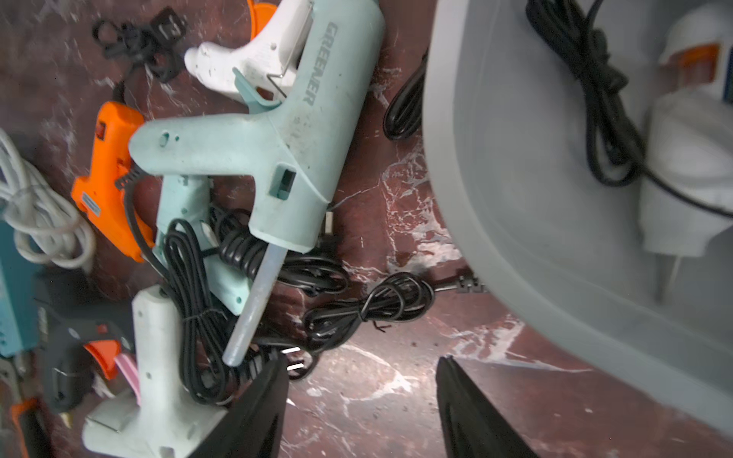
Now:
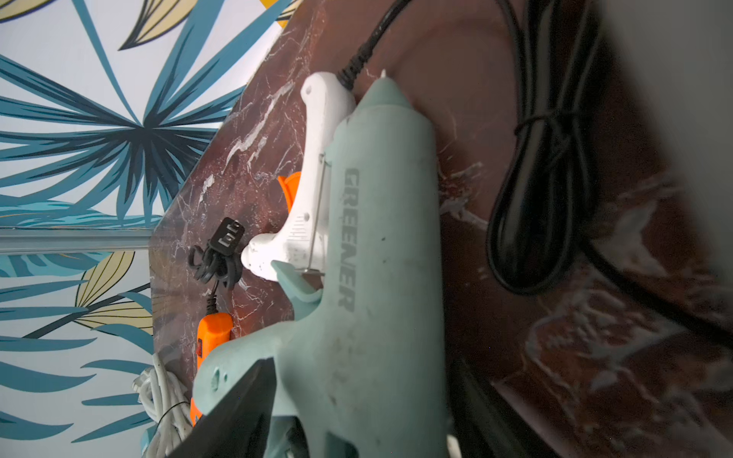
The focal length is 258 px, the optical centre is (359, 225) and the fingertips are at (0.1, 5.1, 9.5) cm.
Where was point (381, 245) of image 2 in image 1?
[338, 78]
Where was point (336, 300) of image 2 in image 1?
[302, 97]
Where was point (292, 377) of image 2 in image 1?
[251, 140]
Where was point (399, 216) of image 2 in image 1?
[351, 68]
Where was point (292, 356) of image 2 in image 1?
[255, 128]
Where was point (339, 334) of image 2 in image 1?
[300, 115]
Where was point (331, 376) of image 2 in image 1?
[289, 135]
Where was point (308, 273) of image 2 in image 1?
[263, 89]
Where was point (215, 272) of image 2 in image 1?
[147, 58]
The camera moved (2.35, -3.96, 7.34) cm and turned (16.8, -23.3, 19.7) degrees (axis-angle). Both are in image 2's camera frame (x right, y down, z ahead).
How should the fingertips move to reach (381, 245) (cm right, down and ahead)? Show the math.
In image 1: (338, 78)
Lens distortion: small, but non-square pixels can throw off triangulation
Estimated depth ≈ 7.9 cm
Right of the camera = (x - centre x) * depth / focal length = (381 - 359) * 7.9 / 258 = 0.7 cm
Down from the camera = (y - centre y) * depth / focal length = (245 - 225) * 7.9 / 258 = 0.6 cm
Offset = (right, down, depth) - fingertips = (0.7, 0.6, 7.9) - (0.1, 5.1, 9.5) = (0.6, -4.5, -1.6) cm
Between the fingers? no
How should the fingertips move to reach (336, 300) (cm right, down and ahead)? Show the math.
In image 1: (302, 97)
Lens distortion: small, but non-square pixels can throw off triangulation
Estimated depth ≈ 8.2 cm
Right of the camera ≈ -0.8 cm
Down from the camera ≈ 2.2 cm
Offset = (right, down, depth) - fingertips = (-0.8, 2.2, 8.2) - (0.1, 5.1, 9.5) = (-0.9, -2.9, -1.3) cm
Between the fingers? no
